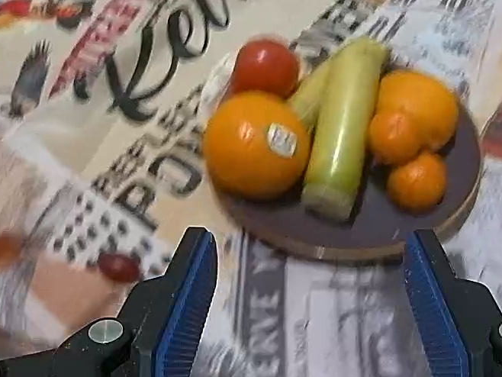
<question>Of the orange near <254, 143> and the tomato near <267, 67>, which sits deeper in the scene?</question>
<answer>tomato</answer>
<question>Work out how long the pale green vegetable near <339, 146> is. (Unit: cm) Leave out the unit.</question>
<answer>12.2</answer>
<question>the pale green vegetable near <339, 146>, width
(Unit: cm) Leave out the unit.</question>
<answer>3.2</answer>
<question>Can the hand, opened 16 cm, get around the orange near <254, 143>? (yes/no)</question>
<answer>Yes.</answer>
